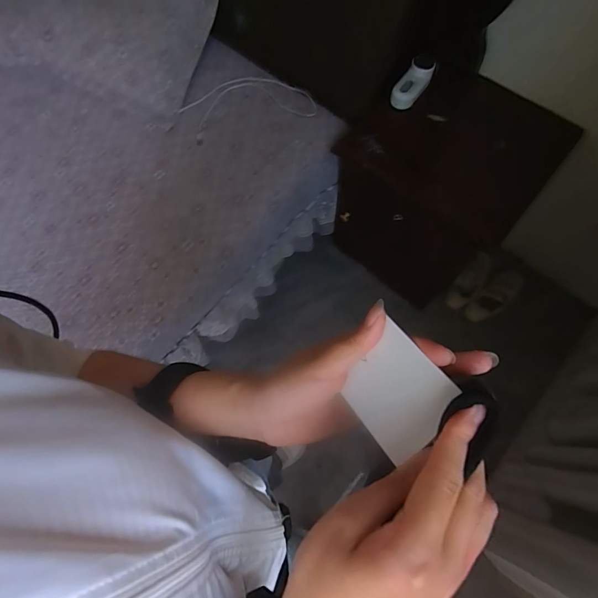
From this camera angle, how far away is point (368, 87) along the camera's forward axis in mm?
1165

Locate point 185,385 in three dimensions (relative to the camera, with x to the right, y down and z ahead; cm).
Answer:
(-8.5, 6.5, 28.6)

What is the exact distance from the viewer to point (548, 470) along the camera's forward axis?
2.085 ft

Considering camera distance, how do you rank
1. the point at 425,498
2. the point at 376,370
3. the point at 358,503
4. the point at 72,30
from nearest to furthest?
the point at 425,498, the point at 358,503, the point at 376,370, the point at 72,30

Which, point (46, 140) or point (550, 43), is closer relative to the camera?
point (550, 43)

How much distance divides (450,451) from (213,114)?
1.052 meters

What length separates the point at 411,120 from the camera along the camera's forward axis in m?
0.966

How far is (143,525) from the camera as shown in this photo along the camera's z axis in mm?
180

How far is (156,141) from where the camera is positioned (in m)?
1.022

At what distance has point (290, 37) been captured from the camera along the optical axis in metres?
1.077

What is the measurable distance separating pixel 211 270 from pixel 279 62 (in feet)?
2.355

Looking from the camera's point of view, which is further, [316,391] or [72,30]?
[72,30]

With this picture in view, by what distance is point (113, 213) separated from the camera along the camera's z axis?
3.060 feet

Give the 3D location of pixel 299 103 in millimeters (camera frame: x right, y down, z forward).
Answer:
(2, -520, 1013)

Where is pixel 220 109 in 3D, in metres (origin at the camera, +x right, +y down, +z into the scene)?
(-0.210, -0.507, 1.021)

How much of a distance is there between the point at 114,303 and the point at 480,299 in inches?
41.56

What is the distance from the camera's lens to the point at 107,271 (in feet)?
2.845

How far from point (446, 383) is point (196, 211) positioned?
33.36 inches

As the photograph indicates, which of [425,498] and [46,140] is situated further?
[46,140]

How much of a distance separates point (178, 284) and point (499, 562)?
32.20 inches

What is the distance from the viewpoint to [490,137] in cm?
95.2

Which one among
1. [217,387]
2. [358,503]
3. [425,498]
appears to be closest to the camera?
[425,498]

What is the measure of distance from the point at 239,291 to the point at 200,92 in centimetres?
54.8
